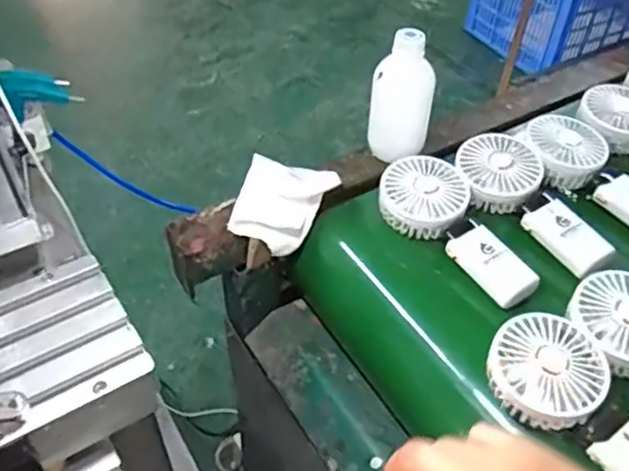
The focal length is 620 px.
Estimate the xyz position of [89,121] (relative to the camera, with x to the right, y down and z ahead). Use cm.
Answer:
(-68.8, -34.8, 190.4)

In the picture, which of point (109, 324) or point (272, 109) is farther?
point (272, 109)

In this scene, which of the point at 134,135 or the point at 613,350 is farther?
the point at 134,135

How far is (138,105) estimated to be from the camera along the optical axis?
2.00 meters

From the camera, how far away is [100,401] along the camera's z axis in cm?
43.3

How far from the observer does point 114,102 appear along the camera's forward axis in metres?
2.00

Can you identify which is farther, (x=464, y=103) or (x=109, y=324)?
(x=464, y=103)

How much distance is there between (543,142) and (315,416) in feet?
1.27

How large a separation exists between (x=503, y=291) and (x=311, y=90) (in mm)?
1647

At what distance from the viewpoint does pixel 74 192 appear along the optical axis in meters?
1.78

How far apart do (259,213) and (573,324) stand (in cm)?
30.1

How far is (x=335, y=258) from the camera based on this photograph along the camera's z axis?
66.6 centimetres

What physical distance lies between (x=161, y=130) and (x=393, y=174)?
1.45 m

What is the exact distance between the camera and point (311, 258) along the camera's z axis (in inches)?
26.60

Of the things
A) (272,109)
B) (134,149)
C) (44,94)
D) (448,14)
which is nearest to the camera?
(44,94)

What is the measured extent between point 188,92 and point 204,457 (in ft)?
4.25

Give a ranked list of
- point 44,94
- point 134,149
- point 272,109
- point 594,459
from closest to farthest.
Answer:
point 594,459, point 44,94, point 134,149, point 272,109

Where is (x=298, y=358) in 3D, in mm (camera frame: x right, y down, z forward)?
(-18, 138, 699)

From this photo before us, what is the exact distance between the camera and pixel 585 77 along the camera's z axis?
2.756ft

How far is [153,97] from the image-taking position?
80.24 inches

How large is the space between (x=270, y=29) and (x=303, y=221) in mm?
1933

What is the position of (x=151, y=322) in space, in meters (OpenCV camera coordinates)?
(-0.379, 0.202, 1.450)

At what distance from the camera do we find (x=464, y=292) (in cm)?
62.4
